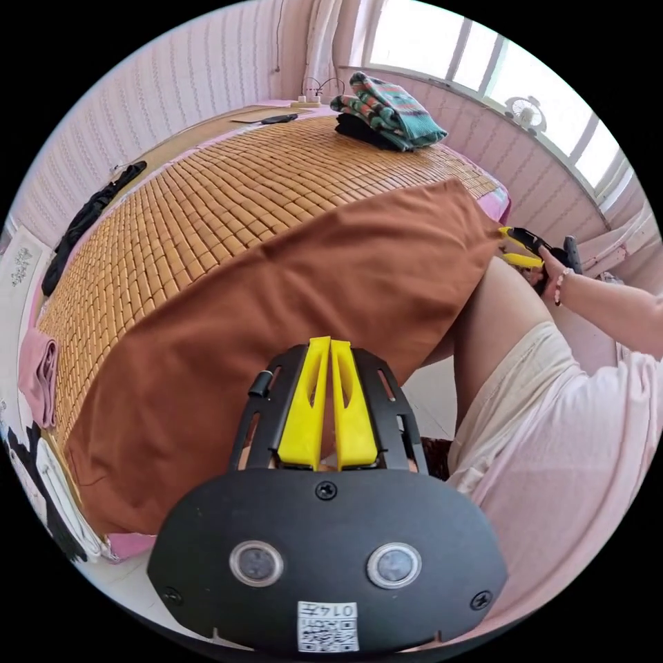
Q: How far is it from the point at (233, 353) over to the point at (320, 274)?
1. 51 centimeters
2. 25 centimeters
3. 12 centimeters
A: 3. 12 centimeters
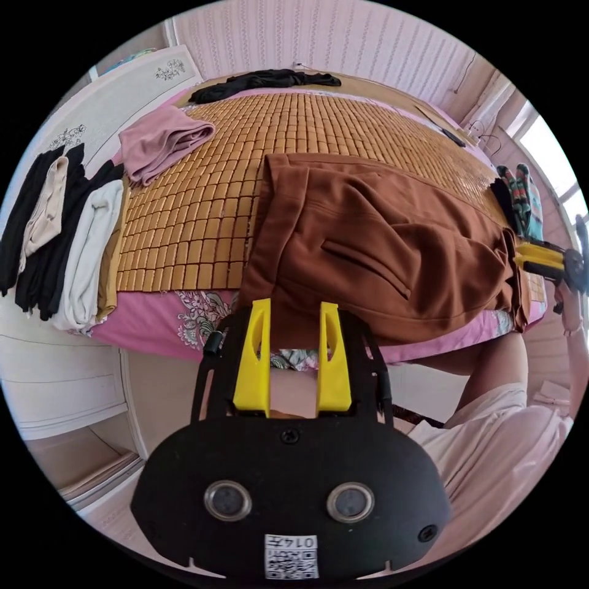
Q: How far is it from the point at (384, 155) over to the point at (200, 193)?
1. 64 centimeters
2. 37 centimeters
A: 2. 37 centimeters
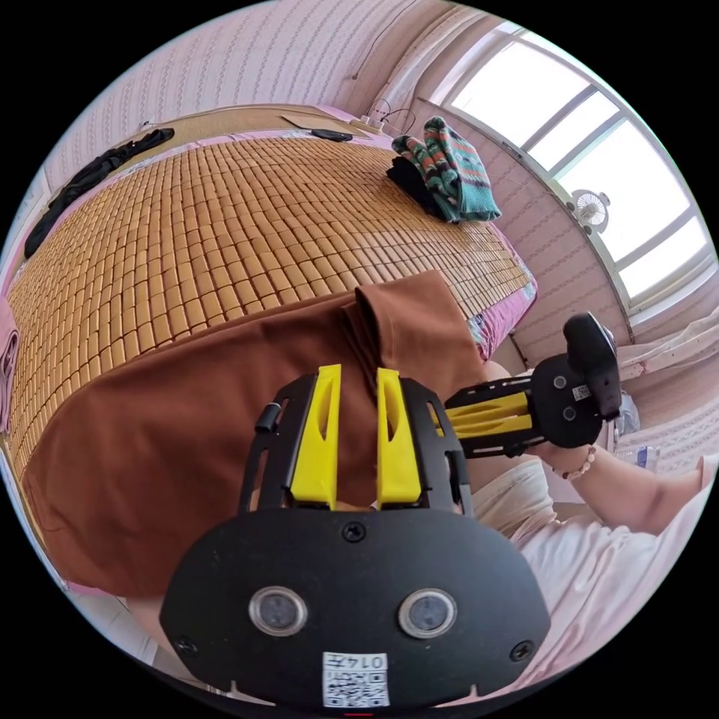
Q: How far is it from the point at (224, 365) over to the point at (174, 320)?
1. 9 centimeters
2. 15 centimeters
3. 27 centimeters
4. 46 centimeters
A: 1. 9 centimeters
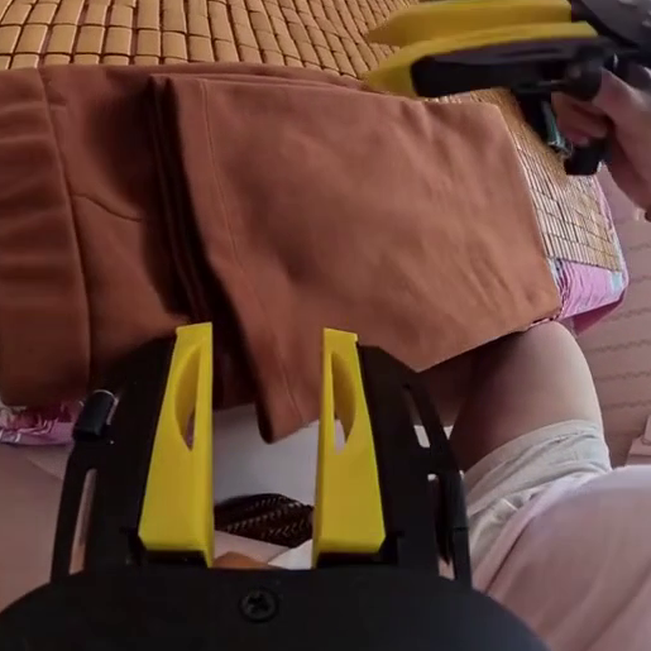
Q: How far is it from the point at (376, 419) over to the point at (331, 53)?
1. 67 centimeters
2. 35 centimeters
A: 2. 35 centimeters
